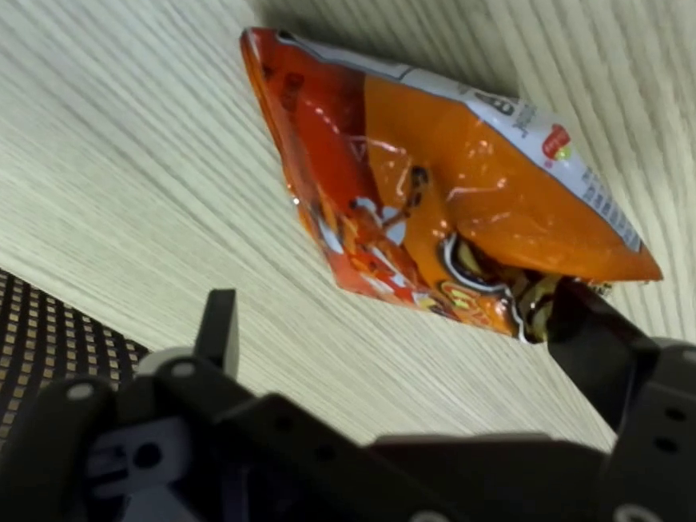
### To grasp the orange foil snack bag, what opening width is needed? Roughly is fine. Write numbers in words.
Six centimetres

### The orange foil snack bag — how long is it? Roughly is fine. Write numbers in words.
Ten centimetres

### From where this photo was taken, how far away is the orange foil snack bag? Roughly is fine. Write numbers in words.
Fourteen centimetres

